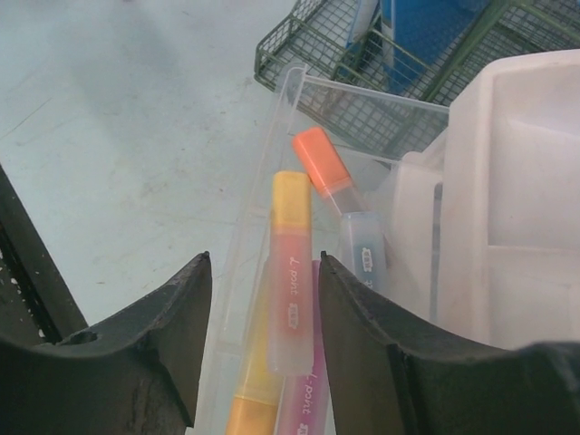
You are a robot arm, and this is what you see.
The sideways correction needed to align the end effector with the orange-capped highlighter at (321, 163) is 0.034 metres right.
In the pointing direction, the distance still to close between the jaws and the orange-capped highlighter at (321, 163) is 0.096 metres.
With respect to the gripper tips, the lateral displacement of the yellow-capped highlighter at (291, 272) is 0.014 metres right.
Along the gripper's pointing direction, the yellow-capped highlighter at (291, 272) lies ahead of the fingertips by 0.026 metres.
